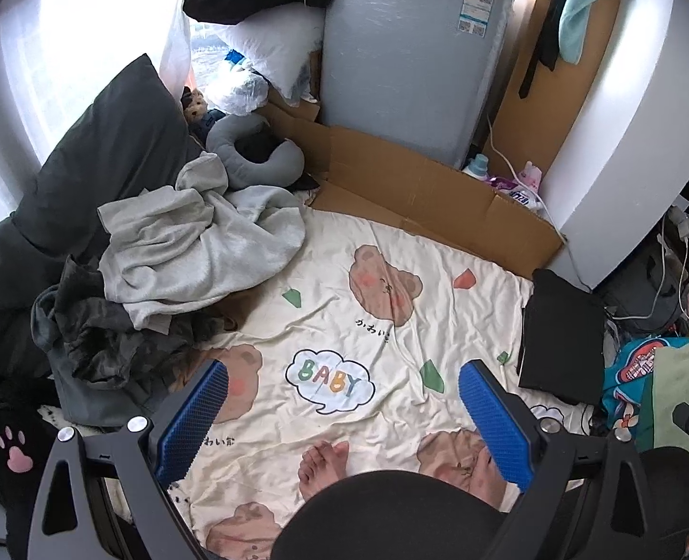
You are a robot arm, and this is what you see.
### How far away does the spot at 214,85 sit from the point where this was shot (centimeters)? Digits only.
69.8

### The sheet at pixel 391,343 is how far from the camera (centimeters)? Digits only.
64.3

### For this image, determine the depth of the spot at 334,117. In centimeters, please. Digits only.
79.4

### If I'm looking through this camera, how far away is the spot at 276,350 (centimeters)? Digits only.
61.6

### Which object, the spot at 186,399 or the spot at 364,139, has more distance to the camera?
spot at 364,139

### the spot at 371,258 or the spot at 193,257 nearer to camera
spot at 193,257

